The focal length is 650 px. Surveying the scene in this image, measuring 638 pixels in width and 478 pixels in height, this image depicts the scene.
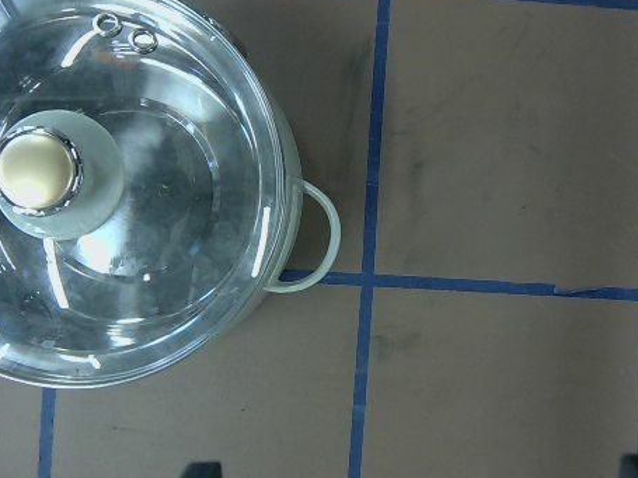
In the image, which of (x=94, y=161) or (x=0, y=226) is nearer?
(x=94, y=161)

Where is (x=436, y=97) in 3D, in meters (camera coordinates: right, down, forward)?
(0.095, -0.114, 0.514)

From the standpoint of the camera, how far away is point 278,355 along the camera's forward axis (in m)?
0.525

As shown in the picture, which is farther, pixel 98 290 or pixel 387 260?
pixel 387 260

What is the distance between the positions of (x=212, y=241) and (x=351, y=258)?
0.132 meters

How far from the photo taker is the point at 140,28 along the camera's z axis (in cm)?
40.3

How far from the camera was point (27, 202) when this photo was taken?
0.331 metres

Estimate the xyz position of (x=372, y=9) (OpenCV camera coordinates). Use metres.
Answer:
(0.043, -0.184, 0.513)

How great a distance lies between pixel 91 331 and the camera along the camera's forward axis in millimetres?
424

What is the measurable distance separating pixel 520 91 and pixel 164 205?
0.293 meters

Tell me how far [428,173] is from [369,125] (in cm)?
6.1

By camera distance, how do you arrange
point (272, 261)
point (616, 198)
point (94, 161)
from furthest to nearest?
point (616, 198), point (272, 261), point (94, 161)

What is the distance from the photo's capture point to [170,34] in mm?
398

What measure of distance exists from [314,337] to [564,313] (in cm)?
20.5

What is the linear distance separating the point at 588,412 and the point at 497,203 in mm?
188

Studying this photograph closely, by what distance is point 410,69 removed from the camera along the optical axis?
0.514 metres

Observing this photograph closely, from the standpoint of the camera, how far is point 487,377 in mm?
521

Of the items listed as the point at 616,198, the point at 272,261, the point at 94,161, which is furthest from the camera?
the point at 616,198

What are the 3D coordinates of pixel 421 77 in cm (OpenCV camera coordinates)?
(8.2, -13.0, 51.4)

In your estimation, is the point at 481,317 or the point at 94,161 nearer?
the point at 94,161

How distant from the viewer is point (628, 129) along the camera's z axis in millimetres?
511

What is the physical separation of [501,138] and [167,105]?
0.260 m

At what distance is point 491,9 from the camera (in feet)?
1.675
